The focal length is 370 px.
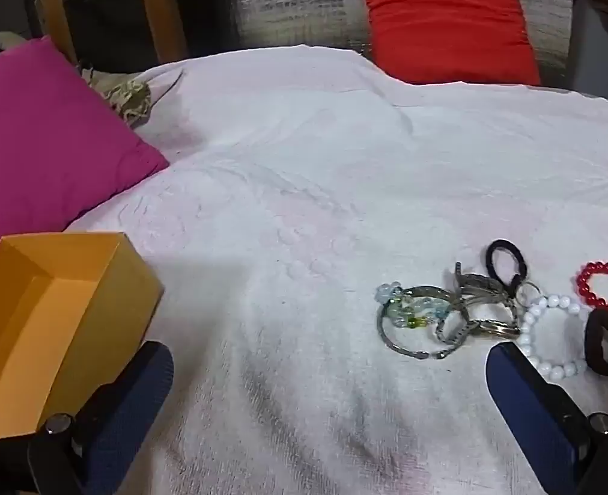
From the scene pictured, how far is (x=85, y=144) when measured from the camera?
1.365 ft

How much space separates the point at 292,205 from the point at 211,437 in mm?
222

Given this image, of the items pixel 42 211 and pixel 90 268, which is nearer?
pixel 90 268

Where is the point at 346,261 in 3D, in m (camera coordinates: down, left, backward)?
(0.011, -0.034, -0.289)

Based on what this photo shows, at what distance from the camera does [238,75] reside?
57.8cm

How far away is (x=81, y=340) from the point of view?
0.189 meters

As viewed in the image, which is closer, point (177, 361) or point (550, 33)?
point (177, 361)

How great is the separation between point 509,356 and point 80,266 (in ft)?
1.057

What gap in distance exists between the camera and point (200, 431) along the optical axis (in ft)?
0.644

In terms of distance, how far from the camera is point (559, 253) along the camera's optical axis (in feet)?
0.811

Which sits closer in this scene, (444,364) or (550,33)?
(444,364)

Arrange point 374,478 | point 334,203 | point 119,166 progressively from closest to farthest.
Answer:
point 374,478 → point 334,203 → point 119,166

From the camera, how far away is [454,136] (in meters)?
0.420

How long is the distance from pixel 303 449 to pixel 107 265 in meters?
0.165

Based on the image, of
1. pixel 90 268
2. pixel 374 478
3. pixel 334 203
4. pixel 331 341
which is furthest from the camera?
pixel 334 203

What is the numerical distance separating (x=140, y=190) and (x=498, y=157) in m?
0.442

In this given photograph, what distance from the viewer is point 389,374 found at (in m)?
0.210

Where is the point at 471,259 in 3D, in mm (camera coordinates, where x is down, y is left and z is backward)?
(10, -130, -266)

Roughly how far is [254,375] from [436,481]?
12.6 centimetres

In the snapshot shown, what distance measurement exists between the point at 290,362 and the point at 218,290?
9.0 cm

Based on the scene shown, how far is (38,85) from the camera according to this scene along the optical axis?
391mm

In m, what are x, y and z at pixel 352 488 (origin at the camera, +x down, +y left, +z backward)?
(0.125, -0.023, -0.161)

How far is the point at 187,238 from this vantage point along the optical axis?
341 millimetres
